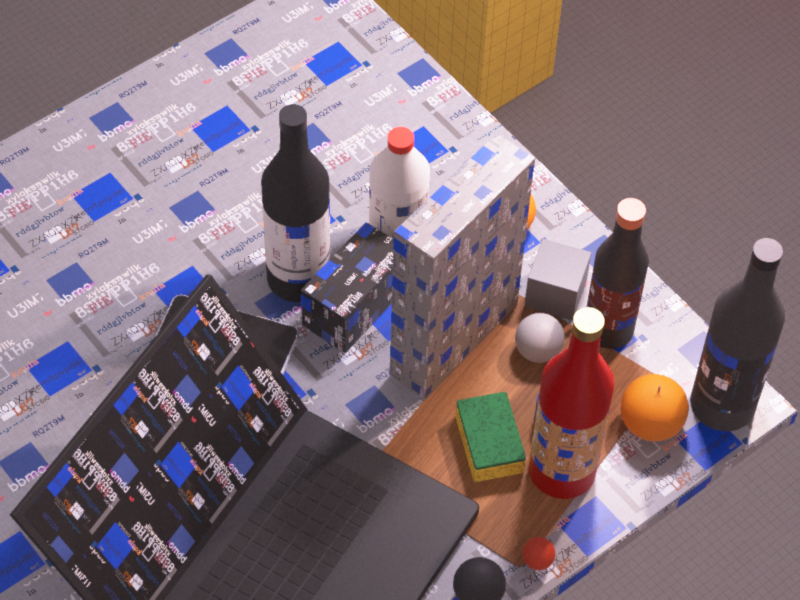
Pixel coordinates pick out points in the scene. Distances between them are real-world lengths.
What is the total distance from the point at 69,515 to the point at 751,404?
763 mm

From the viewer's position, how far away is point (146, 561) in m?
2.135

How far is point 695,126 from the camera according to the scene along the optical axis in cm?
364.7

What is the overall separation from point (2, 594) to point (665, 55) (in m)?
1.972

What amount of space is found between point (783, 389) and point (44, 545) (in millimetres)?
1635

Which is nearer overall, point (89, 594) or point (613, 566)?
point (89, 594)

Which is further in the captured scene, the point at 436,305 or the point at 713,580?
the point at 713,580

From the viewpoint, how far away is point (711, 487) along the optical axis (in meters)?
3.233

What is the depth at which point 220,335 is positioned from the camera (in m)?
2.193

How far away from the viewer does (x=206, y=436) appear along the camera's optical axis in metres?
2.186

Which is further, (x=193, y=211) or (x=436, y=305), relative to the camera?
(x=193, y=211)

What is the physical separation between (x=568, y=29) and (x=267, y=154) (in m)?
1.384

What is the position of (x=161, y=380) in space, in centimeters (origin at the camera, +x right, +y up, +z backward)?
(-25.1, -8.5, -213.8)

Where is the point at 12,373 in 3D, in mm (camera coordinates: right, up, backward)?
(-444, -84, -2326)

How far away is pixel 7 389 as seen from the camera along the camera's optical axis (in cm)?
231.4

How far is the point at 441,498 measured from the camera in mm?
2230

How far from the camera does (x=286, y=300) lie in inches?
94.10
